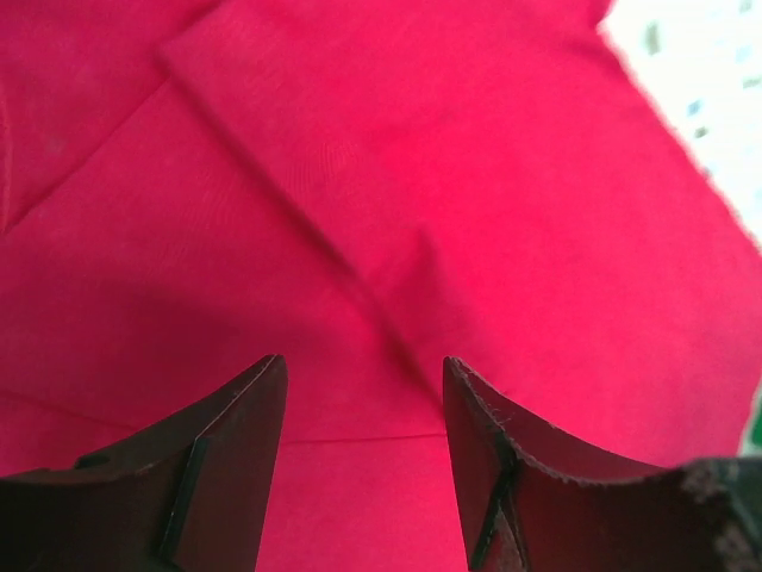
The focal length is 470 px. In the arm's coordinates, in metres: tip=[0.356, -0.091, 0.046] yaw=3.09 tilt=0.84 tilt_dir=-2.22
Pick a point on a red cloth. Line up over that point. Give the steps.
Red cloth: at (372, 190)
Where the gripper would land: (313, 337)
Offset right in the picture ≈ 0.026 m
Offset up in the picture ≈ 0.056 m
Picture right, in the arm's axes = (cos(yaw), sin(yaw)) = (cos(3.09), sin(3.09)) = (-0.999, 0.052)
Picture up, in the arm's axes = (-sin(yaw), cos(yaw)) = (-0.052, -0.999)
Move = offset right * picture right + offset up * picture up = 0.026 * (-0.999, 0.052) + 0.056 * (-0.052, -0.999) = (-0.029, -0.055) m
New position = tip + move = (0.356, -0.091) + (-0.029, -0.055) = (0.327, -0.146) m
Length of the move = sqrt((-0.029)^2 + (-0.055)^2) = 0.062 m
Already lined up (within 0.02 m)? 0.062 >= 0.02, so no
